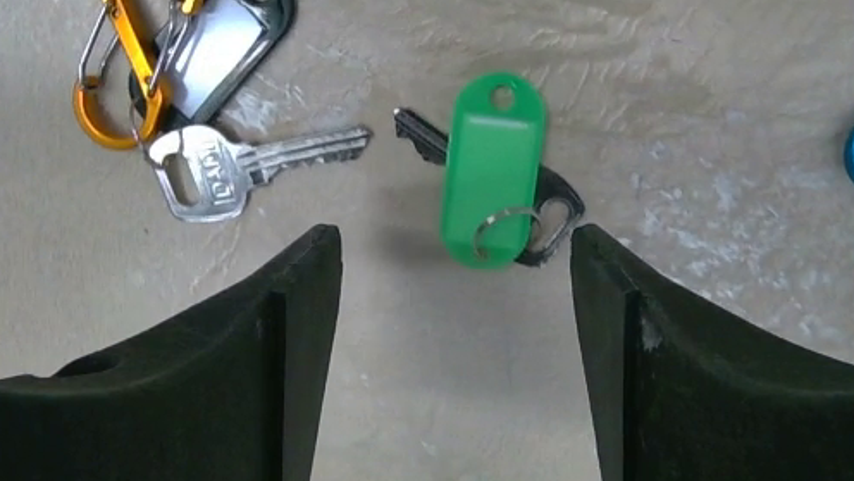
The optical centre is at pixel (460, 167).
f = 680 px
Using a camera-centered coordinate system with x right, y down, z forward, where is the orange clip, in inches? (-2.9, -1.2, 6.0)
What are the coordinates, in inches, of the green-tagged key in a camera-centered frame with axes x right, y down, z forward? (0.3, -0.3, 6.3)
